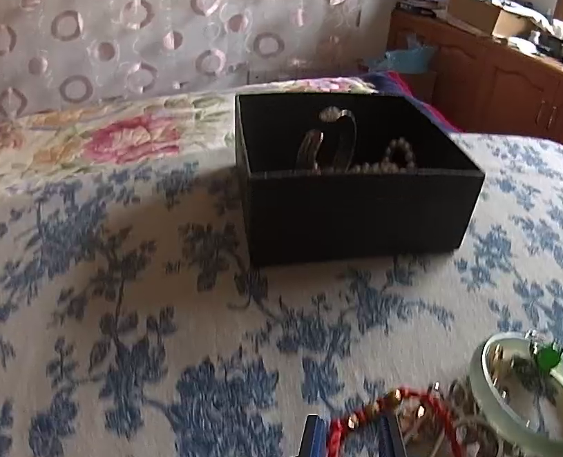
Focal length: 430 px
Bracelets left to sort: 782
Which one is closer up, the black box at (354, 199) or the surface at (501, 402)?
The surface at (501, 402)
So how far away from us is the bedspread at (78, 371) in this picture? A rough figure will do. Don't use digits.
Seventeen centimetres
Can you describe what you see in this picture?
An open black box holding some jewellery sits on a cloth with a blue floral print, with a red bracelet, a pale green bangle and other jewellery lying in front of it and wooden cabinets in the background.
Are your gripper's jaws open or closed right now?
My gripper is open, with a gap between its two jaws.
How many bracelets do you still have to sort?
782 bracelets
